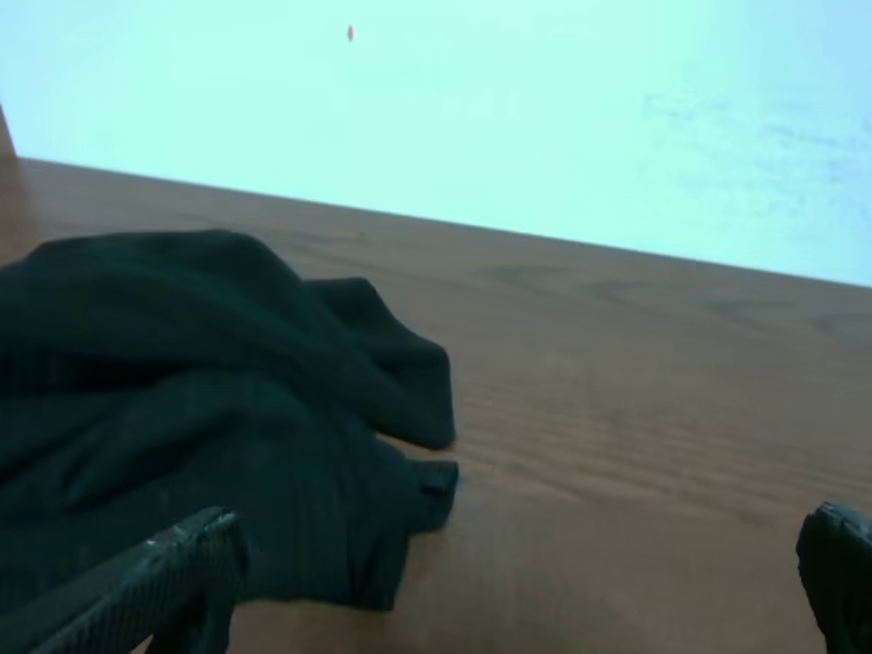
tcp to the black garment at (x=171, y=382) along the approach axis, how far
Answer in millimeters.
173
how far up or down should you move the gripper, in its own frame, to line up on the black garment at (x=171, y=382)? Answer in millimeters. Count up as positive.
-77
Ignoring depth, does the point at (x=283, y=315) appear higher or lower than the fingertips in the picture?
higher
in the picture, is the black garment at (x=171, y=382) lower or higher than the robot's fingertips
higher
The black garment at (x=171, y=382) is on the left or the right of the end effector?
left
